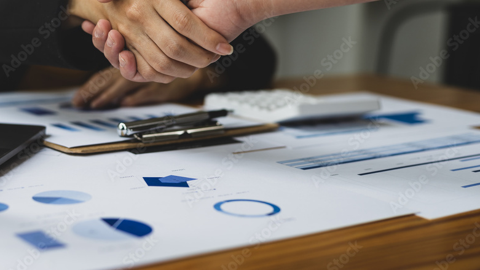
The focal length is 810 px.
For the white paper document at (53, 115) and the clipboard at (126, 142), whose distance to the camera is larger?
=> The white paper document.
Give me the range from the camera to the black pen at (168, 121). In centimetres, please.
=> ~87.3 centimetres.
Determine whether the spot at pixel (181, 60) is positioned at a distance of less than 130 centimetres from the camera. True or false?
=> True.
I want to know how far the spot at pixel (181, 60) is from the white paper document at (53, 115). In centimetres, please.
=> ~18.1 centimetres.
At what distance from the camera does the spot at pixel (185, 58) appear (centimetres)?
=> ~92.5 centimetres.
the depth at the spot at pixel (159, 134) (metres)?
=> ~0.847 metres.
